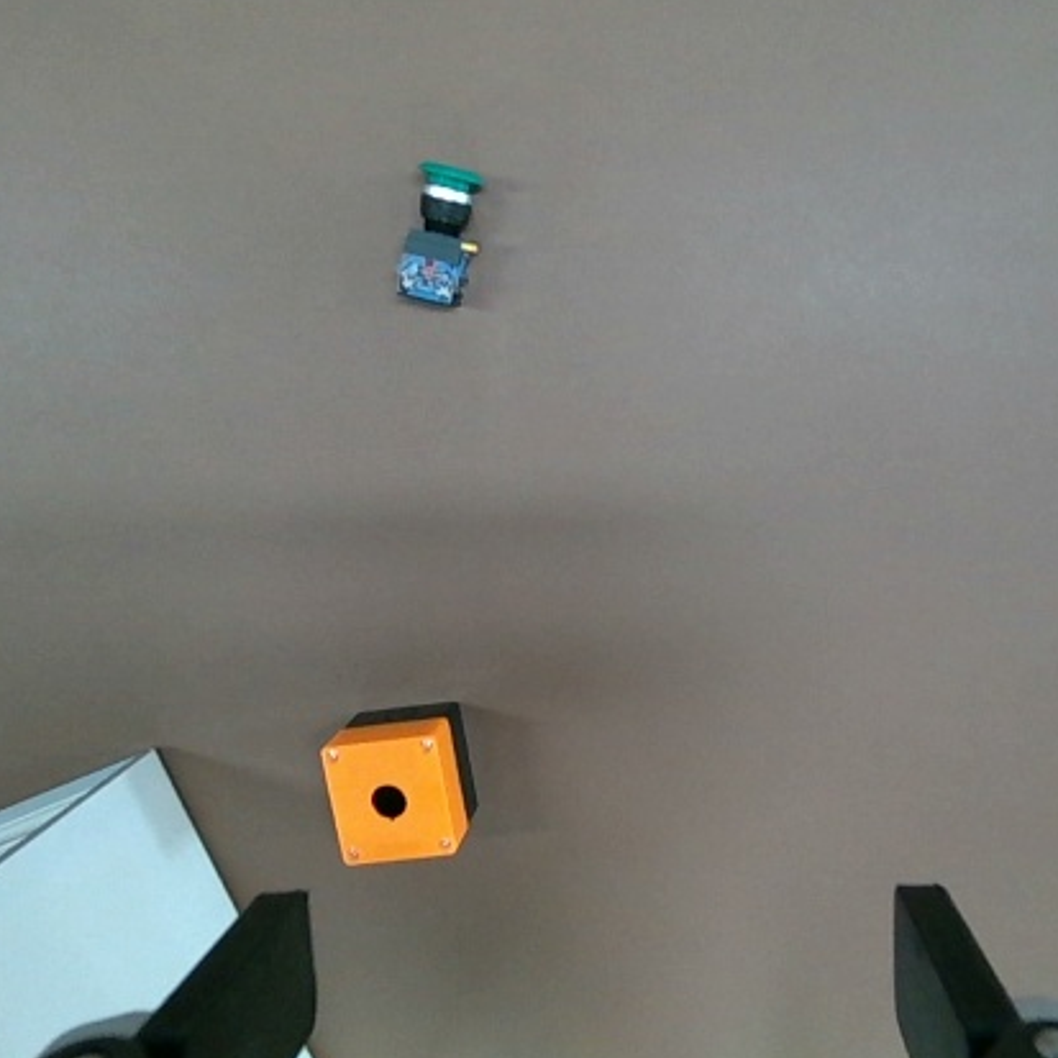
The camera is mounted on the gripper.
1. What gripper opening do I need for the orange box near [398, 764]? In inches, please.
My estimate is 3.4 inches.
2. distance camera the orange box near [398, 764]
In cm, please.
Estimated at 60.0 centimetres.
